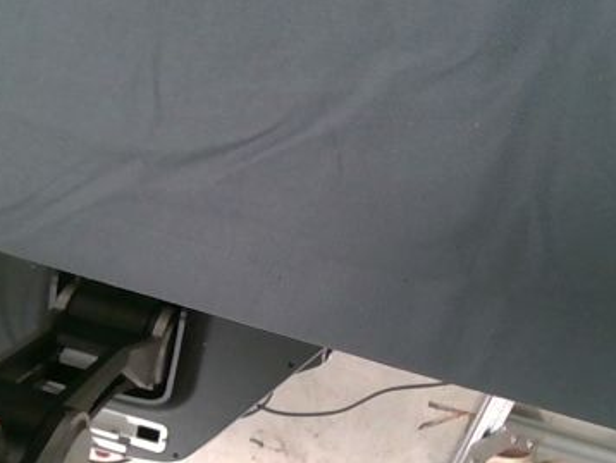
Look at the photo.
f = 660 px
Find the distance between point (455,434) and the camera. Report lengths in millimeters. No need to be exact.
1269
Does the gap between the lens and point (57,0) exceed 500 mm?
No
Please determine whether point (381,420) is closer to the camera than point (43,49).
No
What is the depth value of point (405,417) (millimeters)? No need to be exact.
1264
